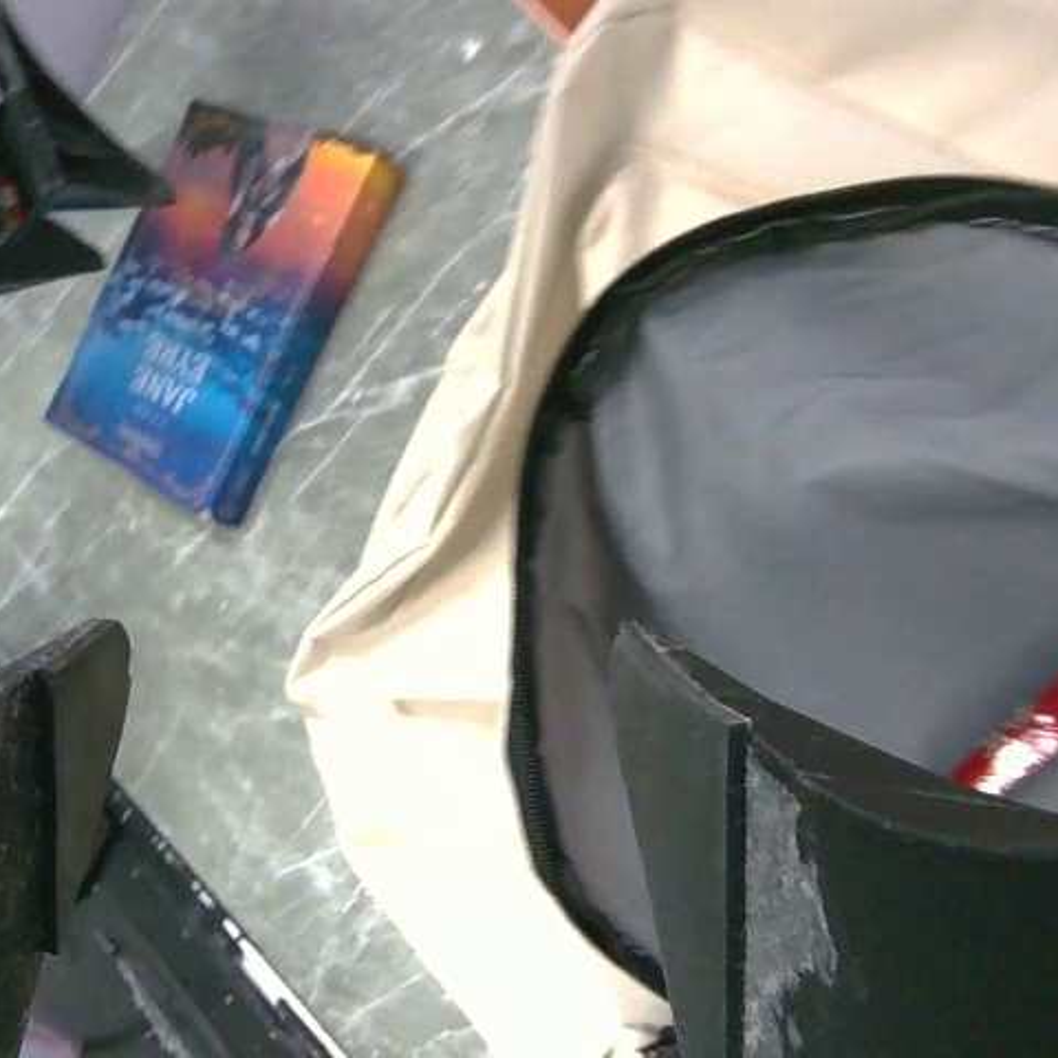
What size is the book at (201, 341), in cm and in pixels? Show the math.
True size ≈ 20.7 cm
Edges: (139, 475), (303, 126)
Apparent size = √((303 − 139)² + (475 − 126)²) = 386 px
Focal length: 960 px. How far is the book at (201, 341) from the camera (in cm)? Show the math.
Distance = focal length × true size / apparent size = 960 × 20.7 / 386 = 51.5 cm
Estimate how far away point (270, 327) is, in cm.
49.5
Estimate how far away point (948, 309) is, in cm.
21.3
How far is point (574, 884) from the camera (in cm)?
26.4
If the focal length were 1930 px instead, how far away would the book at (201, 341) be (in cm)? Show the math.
Distance = focal length × true size / apparent size = 1930 × 20.7 / 386 = 103.5 cm
